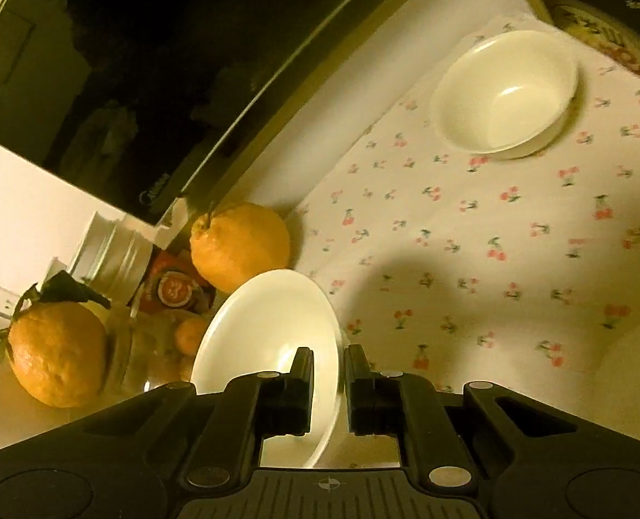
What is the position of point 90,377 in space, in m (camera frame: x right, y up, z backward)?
(-0.200, -0.102, -0.311)

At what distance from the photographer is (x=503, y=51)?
273 mm

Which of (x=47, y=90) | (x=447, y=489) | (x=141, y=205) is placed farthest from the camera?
(x=141, y=205)

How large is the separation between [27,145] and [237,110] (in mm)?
201

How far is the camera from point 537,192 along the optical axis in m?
0.252

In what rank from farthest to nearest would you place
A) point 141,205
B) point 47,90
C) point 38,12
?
point 141,205 → point 47,90 → point 38,12

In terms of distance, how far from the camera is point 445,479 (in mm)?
55

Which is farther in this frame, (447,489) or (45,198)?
(45,198)

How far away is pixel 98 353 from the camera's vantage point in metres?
0.322

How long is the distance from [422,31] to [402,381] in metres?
0.391

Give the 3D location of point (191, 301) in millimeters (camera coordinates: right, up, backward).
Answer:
(-143, -47, -447)

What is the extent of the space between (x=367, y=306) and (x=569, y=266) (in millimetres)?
159

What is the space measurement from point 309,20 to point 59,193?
1.053ft

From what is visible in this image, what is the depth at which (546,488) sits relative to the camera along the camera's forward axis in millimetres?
48

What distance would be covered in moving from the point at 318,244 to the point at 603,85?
292 mm

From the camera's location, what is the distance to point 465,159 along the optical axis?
1.024 feet

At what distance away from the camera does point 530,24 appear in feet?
0.995

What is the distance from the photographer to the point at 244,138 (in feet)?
1.403

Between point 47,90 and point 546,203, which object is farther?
point 47,90

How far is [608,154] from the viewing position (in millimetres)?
218

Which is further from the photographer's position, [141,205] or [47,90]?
[141,205]

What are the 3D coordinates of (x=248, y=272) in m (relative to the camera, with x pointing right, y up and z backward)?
(-0.066, -0.012, -0.380)

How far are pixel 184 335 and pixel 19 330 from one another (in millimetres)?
164
